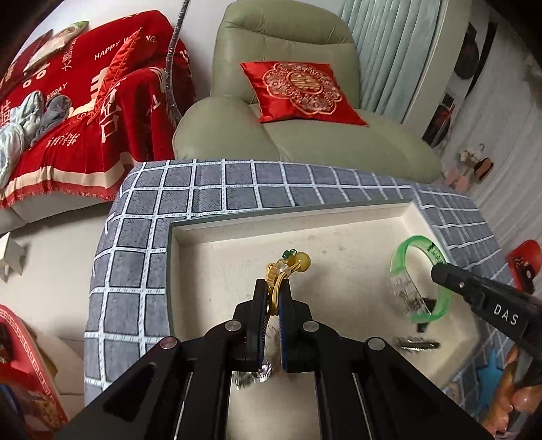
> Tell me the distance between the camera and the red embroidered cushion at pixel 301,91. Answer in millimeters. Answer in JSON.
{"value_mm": 610}
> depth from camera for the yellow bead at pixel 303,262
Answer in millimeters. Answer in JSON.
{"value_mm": 134}
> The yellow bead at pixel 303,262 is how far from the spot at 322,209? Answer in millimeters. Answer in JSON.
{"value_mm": 81}
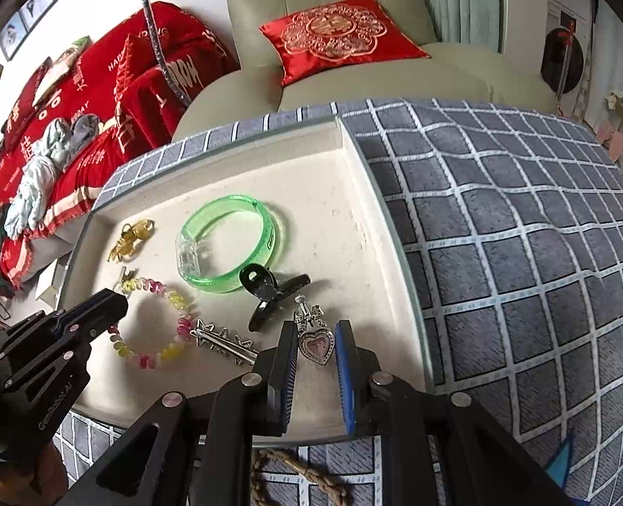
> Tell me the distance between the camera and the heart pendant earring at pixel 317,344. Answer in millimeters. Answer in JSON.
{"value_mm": 124}
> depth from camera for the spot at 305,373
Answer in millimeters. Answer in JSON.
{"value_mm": 126}
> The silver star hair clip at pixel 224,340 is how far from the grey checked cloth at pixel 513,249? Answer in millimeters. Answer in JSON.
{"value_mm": 191}
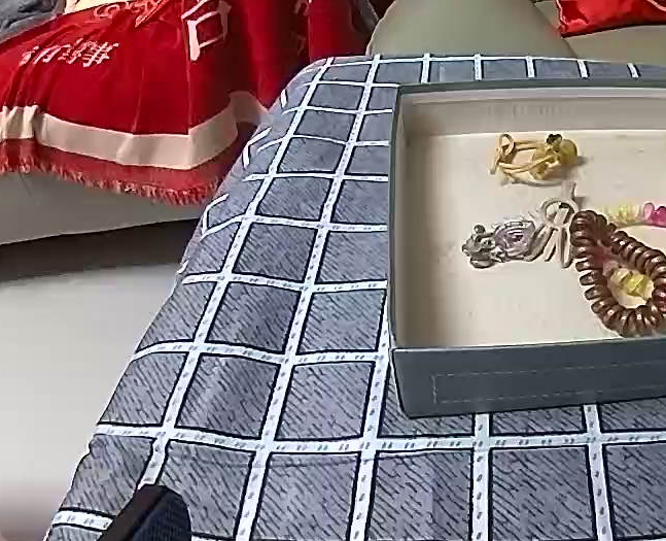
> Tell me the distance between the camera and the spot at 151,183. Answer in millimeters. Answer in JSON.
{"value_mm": 975}
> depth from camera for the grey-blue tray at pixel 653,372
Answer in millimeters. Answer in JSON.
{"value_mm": 194}
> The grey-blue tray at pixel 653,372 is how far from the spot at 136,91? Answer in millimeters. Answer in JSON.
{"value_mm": 889}
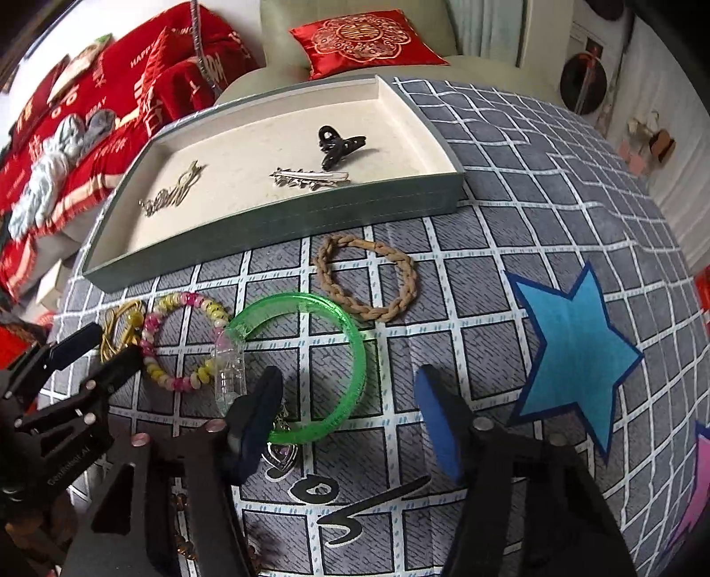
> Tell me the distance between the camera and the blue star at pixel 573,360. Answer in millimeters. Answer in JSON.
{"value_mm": 115}
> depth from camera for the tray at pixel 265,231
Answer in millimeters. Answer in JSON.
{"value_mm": 154}
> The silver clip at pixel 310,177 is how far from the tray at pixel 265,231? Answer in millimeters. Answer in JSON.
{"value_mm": 58}
